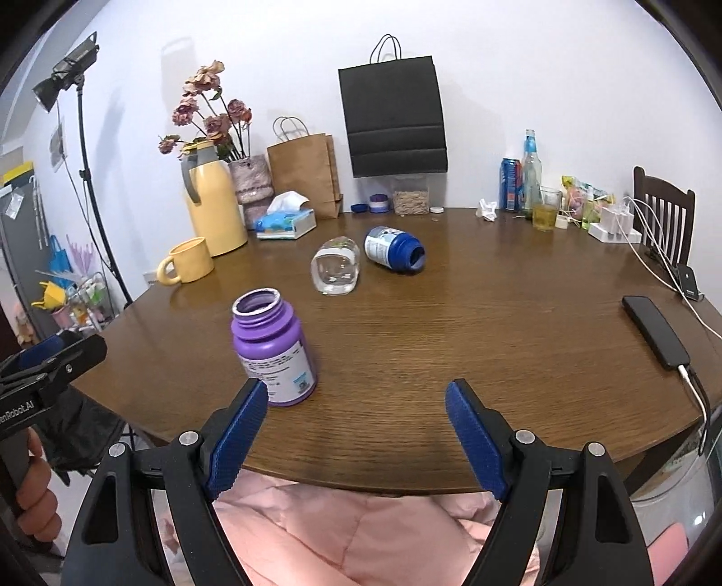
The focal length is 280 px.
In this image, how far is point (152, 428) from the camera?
21.6cm

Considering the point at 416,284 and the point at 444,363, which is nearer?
the point at 444,363

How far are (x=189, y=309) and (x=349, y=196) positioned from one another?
0.597 metres

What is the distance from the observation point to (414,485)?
16.5cm

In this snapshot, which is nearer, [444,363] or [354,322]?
[444,363]

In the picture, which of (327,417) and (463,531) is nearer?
(463,531)

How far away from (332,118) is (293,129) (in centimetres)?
12.7

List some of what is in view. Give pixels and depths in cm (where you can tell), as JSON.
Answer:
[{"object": "blue bottle", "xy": [393, 249], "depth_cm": 40.4}, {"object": "purple bottle", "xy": [272, 349], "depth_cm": 20.6}, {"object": "clear glass cup", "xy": [335, 267]}, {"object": "brown table", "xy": [474, 324], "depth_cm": 30.6}, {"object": "black phone", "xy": [654, 331]}]

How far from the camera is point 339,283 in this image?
0.404 meters

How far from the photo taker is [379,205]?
2.554 ft

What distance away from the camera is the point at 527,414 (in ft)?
0.634

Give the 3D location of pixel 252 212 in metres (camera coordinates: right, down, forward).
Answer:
(-0.327, -0.289, 0.789)

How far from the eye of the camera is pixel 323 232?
680mm

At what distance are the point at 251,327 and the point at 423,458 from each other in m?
0.165

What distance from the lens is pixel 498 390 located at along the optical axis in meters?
0.223

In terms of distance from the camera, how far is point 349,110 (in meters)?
0.583

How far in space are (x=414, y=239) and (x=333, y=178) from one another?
1.528 ft

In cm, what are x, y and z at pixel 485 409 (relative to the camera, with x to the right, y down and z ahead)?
(4.5, 3.7, 8.6)
